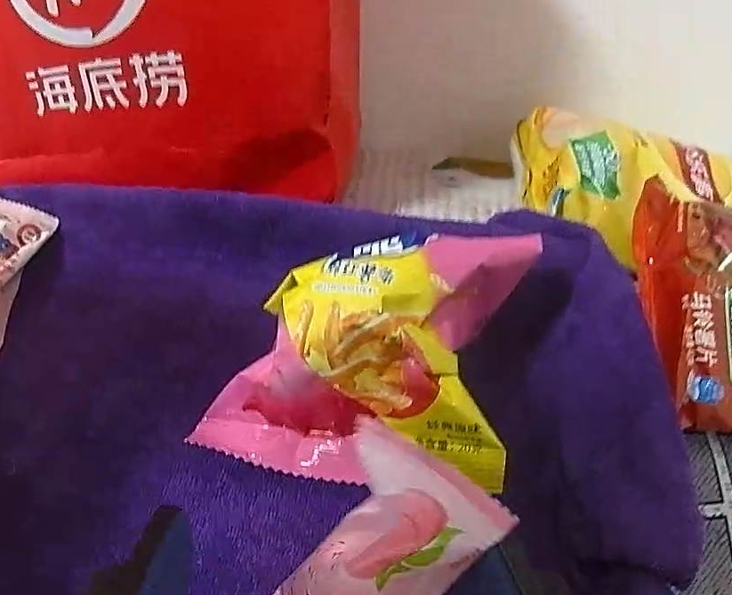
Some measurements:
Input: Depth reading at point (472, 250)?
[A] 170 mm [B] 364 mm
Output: [A]
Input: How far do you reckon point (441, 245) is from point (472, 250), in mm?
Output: 10 mm
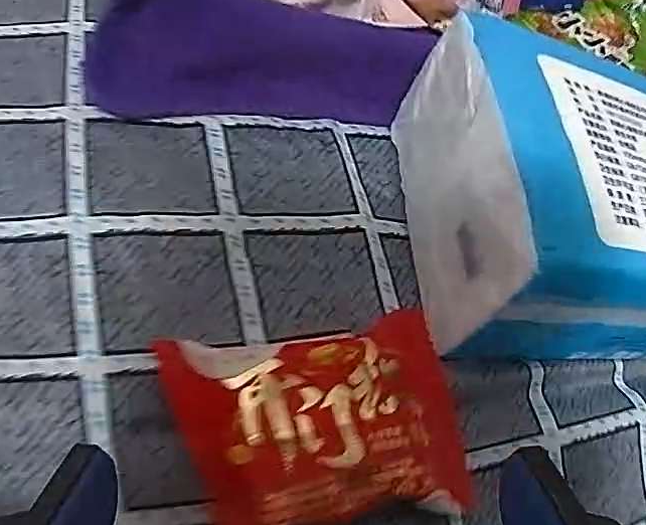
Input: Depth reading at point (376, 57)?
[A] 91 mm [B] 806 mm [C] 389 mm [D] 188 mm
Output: [D]
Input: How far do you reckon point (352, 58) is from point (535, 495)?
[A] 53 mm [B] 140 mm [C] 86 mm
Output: [B]
